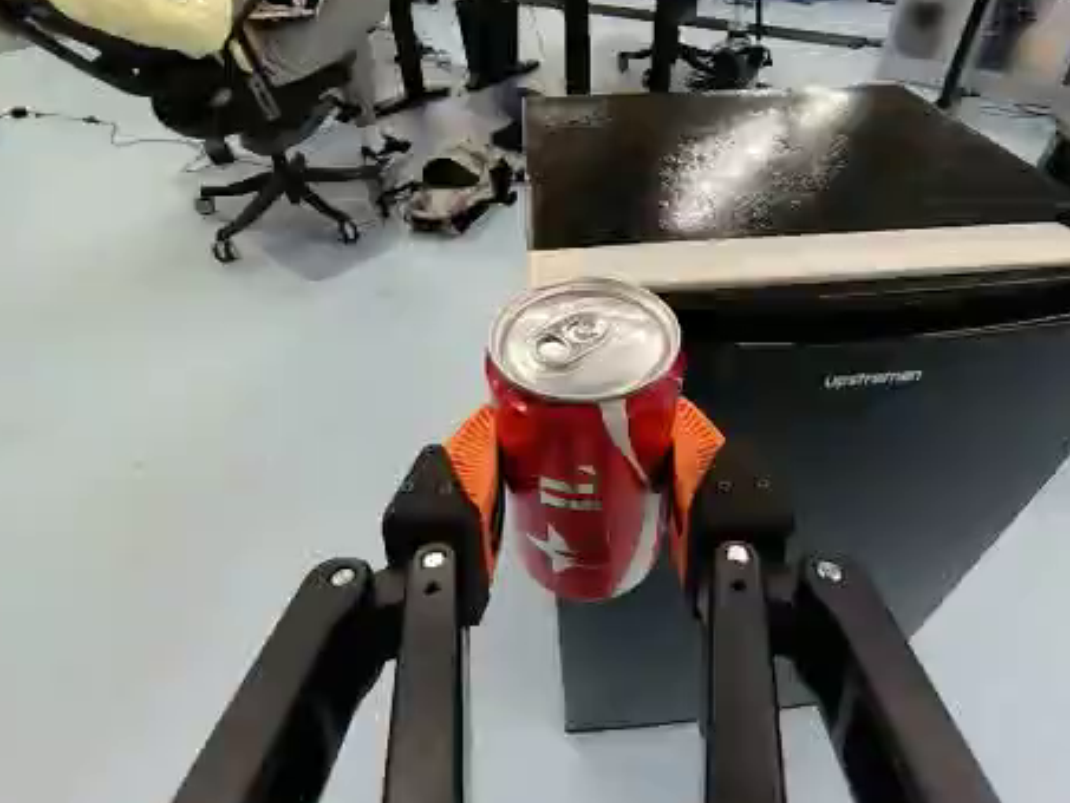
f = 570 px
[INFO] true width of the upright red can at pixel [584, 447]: 50 millimetres
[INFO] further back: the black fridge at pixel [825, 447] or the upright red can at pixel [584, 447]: the black fridge
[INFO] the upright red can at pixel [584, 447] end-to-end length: 112 millimetres
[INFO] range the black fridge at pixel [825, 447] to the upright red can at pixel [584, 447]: 347 millimetres
